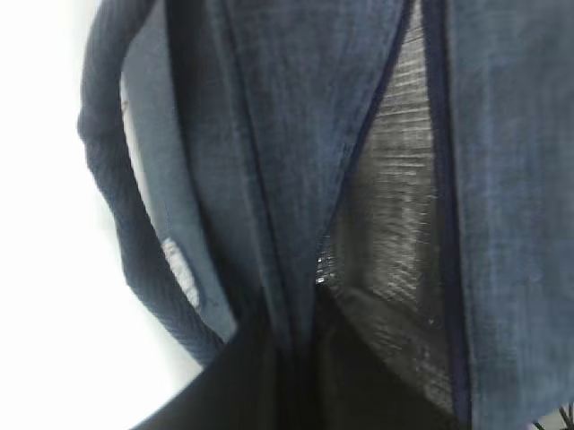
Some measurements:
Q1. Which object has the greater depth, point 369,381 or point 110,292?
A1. point 110,292

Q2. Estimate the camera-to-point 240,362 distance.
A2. 8.0 cm

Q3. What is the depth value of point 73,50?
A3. 23.2 cm

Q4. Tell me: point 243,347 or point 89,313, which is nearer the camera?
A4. point 243,347

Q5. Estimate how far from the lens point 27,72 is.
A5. 22.8 cm

